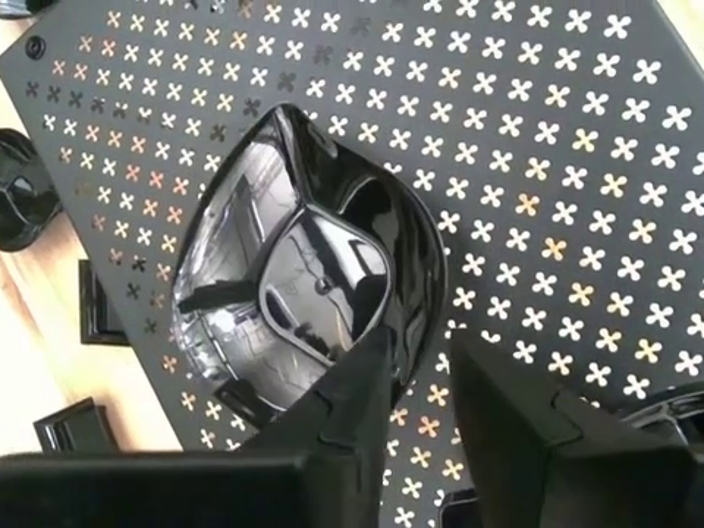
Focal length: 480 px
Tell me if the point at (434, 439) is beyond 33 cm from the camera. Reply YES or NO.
NO
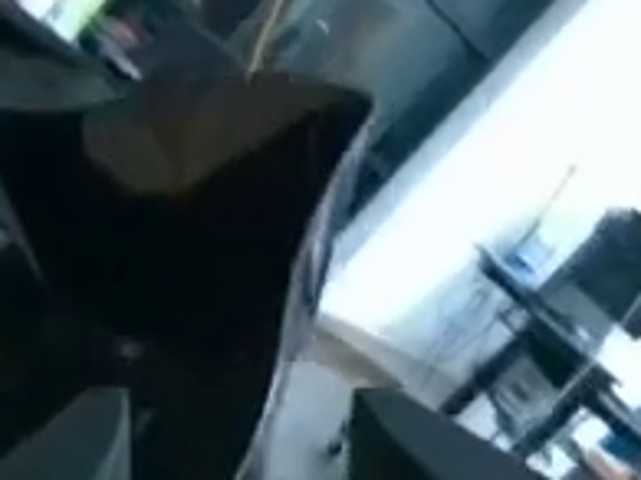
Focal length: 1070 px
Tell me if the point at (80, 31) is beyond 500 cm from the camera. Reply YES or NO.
NO
